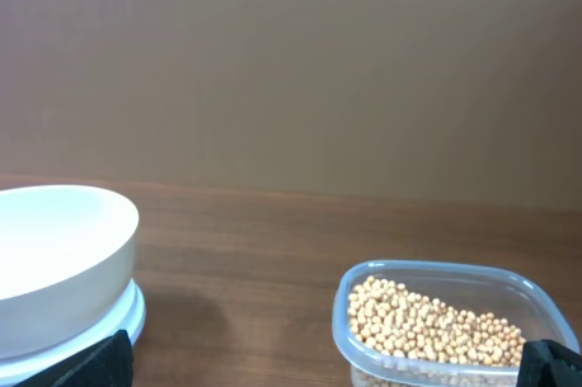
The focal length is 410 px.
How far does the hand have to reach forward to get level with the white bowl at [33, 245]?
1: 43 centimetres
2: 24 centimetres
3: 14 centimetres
2
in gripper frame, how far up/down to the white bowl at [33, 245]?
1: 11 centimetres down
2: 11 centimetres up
1
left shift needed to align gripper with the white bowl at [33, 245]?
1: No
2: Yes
2
